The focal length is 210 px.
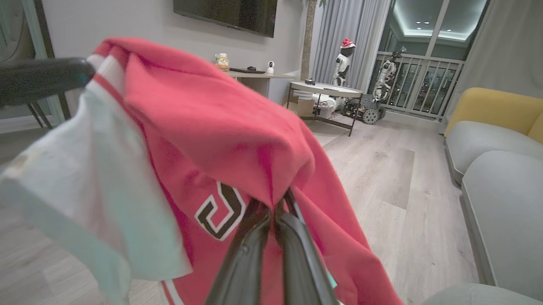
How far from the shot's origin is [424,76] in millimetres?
3082

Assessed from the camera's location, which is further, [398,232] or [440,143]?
[440,143]

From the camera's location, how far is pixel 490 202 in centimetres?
89.2

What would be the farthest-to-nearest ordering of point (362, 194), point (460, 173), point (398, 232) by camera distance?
point (460, 173) > point (362, 194) > point (398, 232)

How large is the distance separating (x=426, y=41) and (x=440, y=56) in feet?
0.947

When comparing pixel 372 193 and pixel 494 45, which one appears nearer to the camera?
pixel 372 193

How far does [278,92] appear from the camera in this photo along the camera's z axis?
90.31 inches

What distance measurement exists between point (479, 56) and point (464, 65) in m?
0.176

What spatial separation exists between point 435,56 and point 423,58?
157 millimetres

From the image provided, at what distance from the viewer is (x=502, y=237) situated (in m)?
0.708

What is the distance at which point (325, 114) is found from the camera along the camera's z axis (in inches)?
111.51

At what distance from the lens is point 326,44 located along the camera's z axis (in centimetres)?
329.7

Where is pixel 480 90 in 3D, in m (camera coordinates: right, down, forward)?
(2.089, -0.619, 2.047)

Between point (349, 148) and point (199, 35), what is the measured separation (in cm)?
162.7

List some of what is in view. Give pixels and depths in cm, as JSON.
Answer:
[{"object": "low round table", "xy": [324, 90], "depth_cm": 202.7}]

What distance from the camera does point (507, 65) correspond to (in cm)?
231.0

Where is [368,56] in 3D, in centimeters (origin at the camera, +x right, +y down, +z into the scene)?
(147.6, -145.7, 320.1)

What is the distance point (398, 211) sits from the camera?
111.6cm
